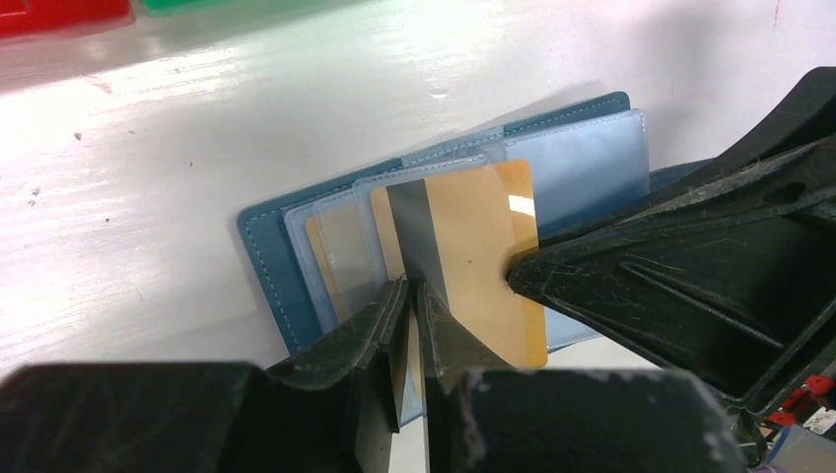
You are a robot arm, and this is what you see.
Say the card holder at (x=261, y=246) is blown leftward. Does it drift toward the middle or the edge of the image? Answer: the edge
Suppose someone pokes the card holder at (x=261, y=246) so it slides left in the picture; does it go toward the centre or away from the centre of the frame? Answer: away from the centre
